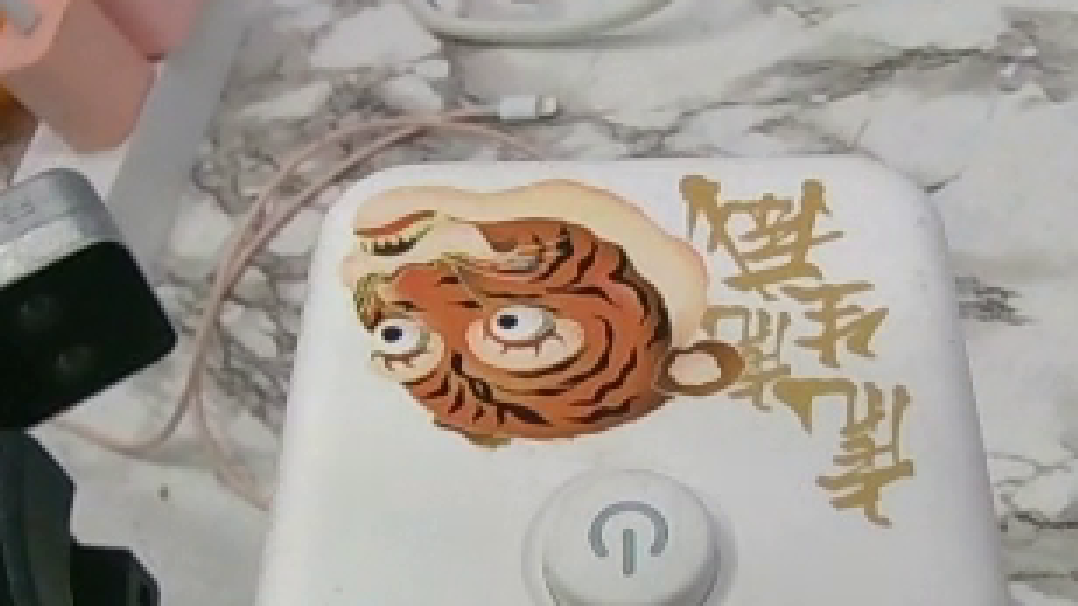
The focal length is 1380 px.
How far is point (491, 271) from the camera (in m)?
0.113
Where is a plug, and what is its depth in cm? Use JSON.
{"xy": [635, 453], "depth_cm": 10.4}
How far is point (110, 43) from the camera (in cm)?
48.2
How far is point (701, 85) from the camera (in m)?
0.459
